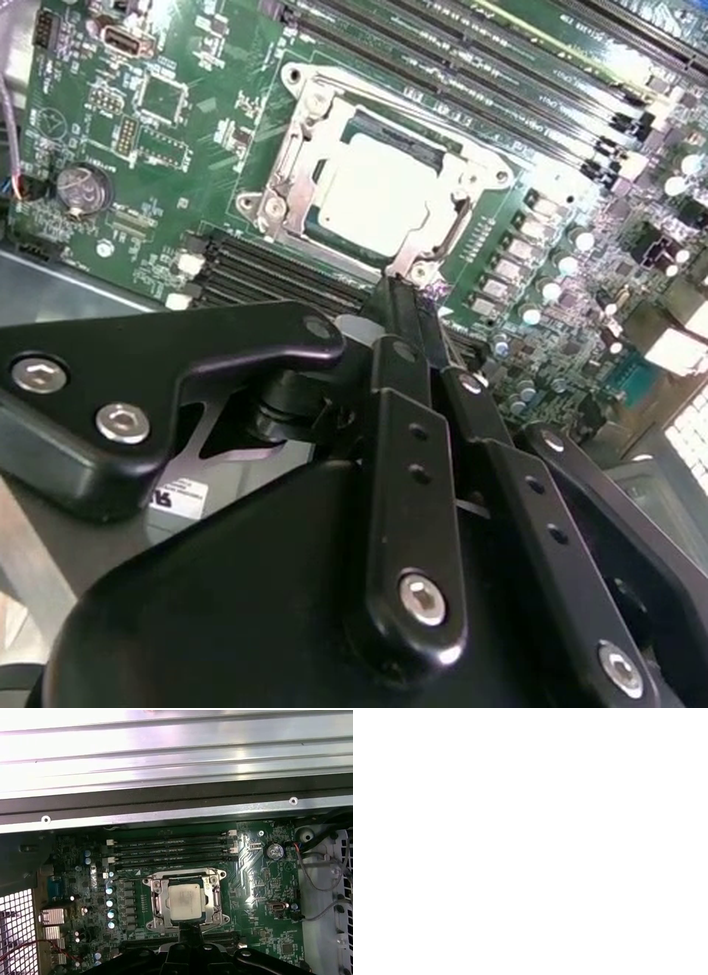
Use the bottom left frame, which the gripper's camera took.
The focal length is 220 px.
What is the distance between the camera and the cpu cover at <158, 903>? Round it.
It's about 26 cm away.
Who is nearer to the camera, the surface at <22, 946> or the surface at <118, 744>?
the surface at <22, 946>
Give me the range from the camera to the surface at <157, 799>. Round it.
I'd estimate 12 cm.
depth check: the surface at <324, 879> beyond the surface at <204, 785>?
Yes.
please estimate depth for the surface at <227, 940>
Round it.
It's roughly 27 cm from the lens.
